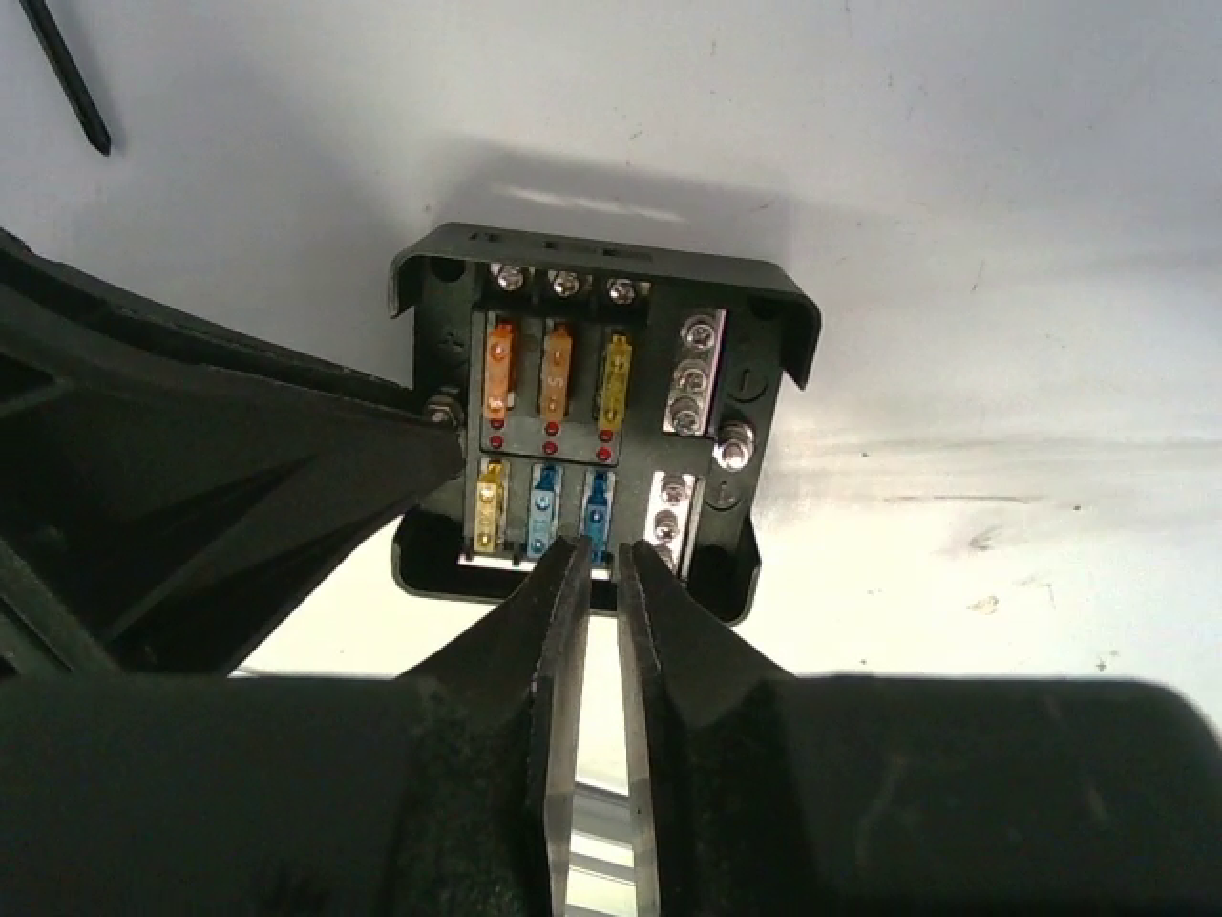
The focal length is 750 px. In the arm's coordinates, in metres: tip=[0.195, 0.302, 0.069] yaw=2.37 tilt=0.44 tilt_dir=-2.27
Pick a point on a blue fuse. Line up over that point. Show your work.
Blue fuse: pixel (545, 495)
Where the gripper would land: (598, 475)
Error right in the image ≈ -0.013 m
Error up in the image ≈ -0.004 m
Image right, in the arm's axes = (cos(yaw), sin(yaw)) = (cos(2.37), sin(2.37)) = (-0.717, 0.697)
Image up, in the arm's axes = (-sin(yaw), cos(yaw)) = (-0.697, -0.717)
Move = error right · image right + error up · image up = -0.013 · (-0.717, 0.697) + (-0.004) · (-0.697, -0.717) = (0.012, -0.006) m
Goal = tip + move = (0.195, 0.302) + (0.012, -0.006) = (0.207, 0.296) m
Distance to move = √(0.012² + (-0.006)²) = 0.013 m
Already lined up (within 0.02 m)? 0.013 < 0.02, so yes
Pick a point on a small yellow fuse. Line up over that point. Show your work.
Small yellow fuse: pixel (613, 400)
Where the gripper would land: (598, 475)
Error right in the image ≈ 0.005 m
Error up in the image ≈ 0.021 m
Image right, in the arm's axes = (cos(yaw), sin(yaw)) = (cos(2.37), sin(2.37)) = (-0.717, 0.697)
Image up, in the arm's axes = (-sin(yaw), cos(yaw)) = (-0.697, -0.717)
Move = error right · image right + error up · image up = 0.005 · (-0.717, 0.697) + 0.021 · (-0.697, -0.717) = (-0.018, -0.012) m
Goal = tip + move = (0.195, 0.302) + (-0.018, -0.012) = (0.177, 0.290) m
Distance to move = √((-0.018)² + (-0.012)²) = 0.022 m
Already lined up (within 0.02 m)? 0.022 ≥ 0.02, so no
